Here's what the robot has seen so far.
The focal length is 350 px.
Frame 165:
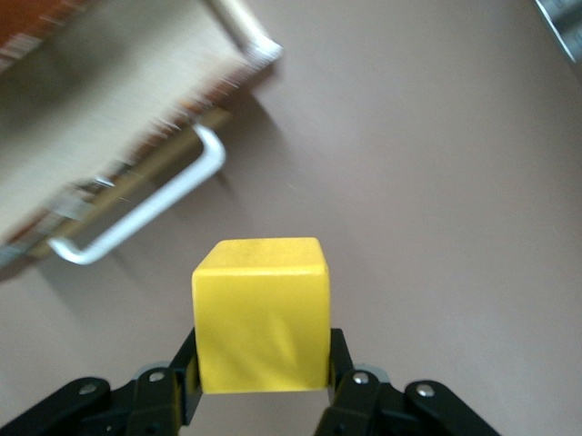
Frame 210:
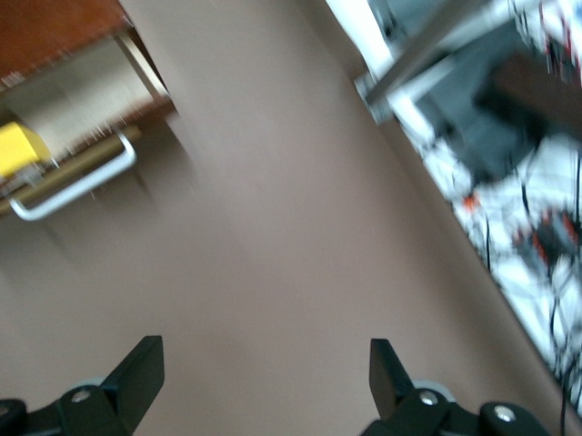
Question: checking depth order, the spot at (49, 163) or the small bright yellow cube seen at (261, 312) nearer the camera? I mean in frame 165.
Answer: the small bright yellow cube seen at (261, 312)

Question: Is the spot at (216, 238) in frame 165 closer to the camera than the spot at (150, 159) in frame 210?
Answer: yes

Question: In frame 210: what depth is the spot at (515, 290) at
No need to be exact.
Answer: approximately 589 mm

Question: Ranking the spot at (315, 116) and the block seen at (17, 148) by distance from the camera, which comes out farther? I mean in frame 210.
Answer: the spot at (315, 116)

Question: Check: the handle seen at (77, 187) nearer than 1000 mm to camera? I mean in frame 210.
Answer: yes

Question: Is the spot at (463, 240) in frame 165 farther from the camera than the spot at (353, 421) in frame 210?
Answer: no

